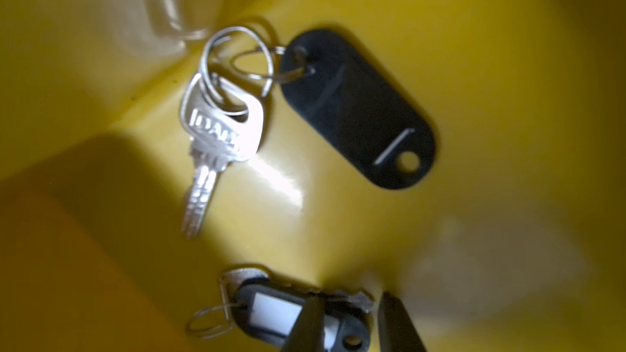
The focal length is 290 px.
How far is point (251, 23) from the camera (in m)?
0.08
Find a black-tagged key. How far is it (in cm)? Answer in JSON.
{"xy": [341, 97], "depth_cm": 7.8}
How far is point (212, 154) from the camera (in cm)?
8.7
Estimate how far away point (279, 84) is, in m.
0.08
